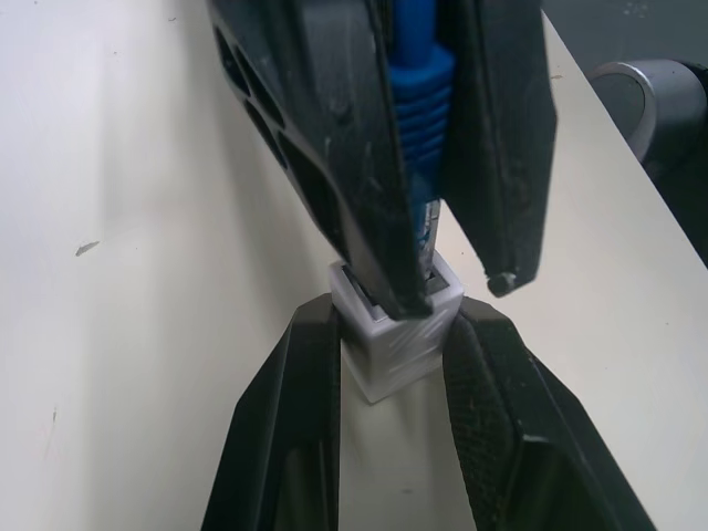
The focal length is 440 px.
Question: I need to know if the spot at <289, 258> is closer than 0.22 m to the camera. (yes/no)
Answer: yes

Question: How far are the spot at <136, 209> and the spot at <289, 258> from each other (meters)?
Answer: 0.048

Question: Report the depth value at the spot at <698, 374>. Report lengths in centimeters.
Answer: 10.1

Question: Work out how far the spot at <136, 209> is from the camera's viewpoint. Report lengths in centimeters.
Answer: 12.5

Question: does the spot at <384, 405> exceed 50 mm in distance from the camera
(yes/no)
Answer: yes

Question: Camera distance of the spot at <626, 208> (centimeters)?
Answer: 12.4

